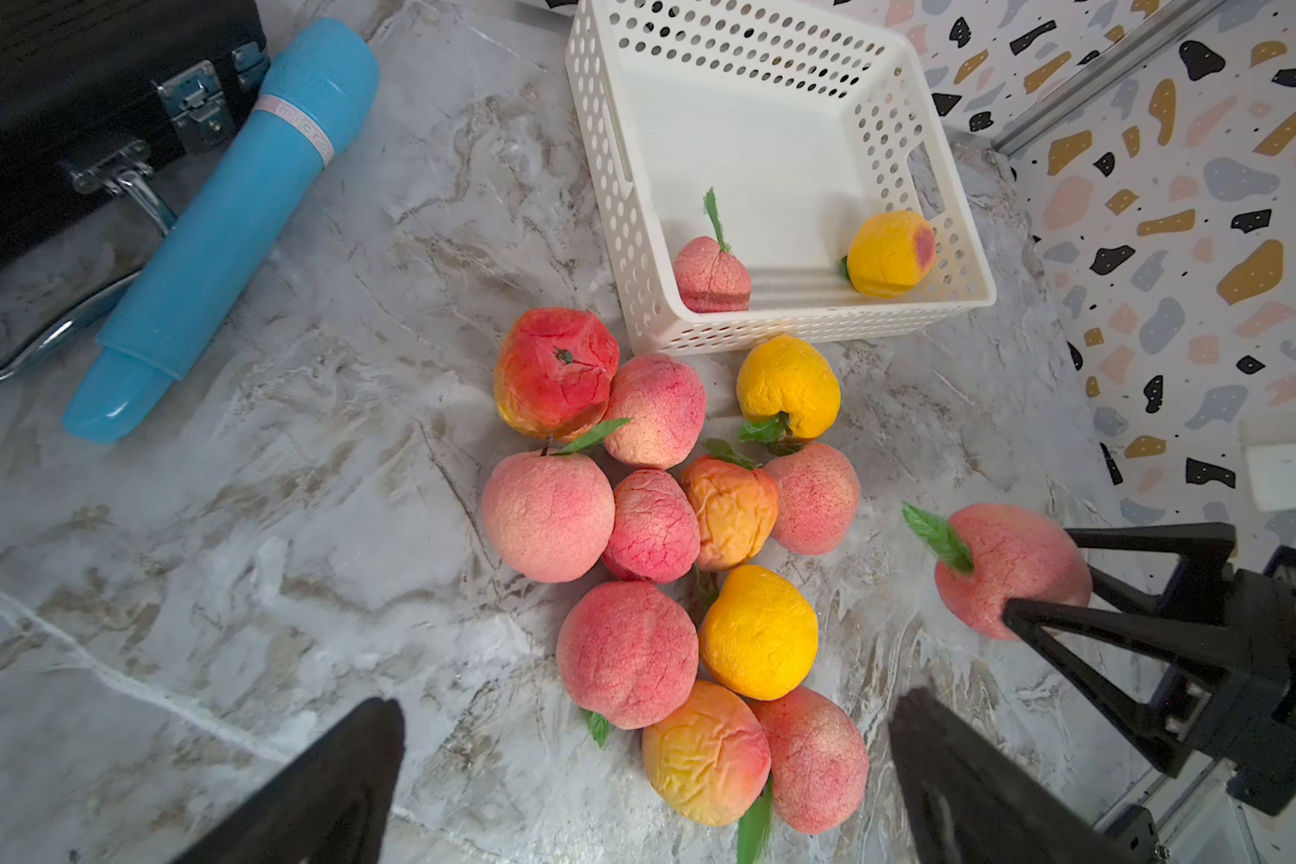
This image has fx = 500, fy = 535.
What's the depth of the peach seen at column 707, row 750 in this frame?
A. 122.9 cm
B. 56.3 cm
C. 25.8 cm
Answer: C
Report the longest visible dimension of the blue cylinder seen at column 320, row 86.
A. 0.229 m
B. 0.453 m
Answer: A
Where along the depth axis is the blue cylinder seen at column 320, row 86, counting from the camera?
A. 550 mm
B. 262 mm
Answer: B
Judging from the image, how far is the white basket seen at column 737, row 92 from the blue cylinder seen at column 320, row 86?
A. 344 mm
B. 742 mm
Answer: A
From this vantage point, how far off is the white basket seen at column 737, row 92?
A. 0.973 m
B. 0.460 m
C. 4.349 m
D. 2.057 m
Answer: B
